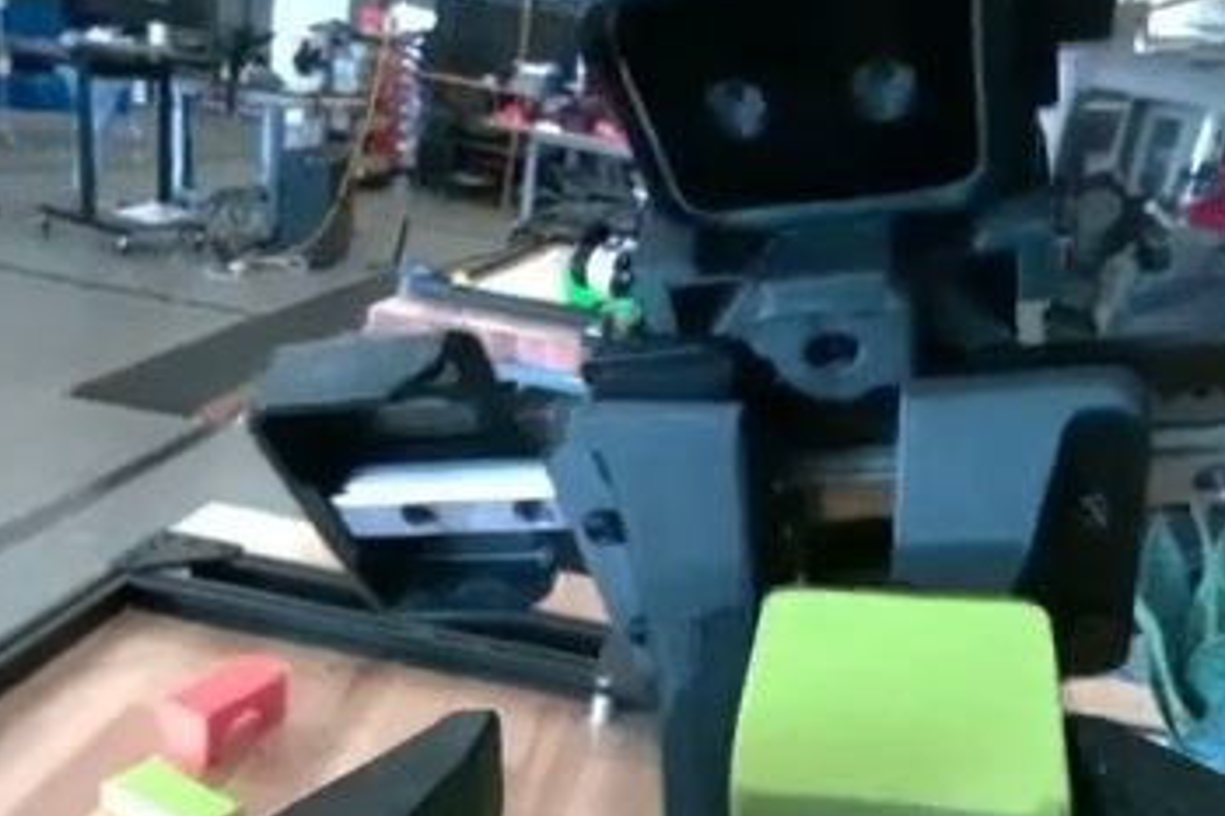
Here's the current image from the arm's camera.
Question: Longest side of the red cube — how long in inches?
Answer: Estimated 2.8 inches.

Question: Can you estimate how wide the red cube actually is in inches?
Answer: Looks like 1.8 inches.

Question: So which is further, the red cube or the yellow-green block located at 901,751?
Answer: Farther: the red cube

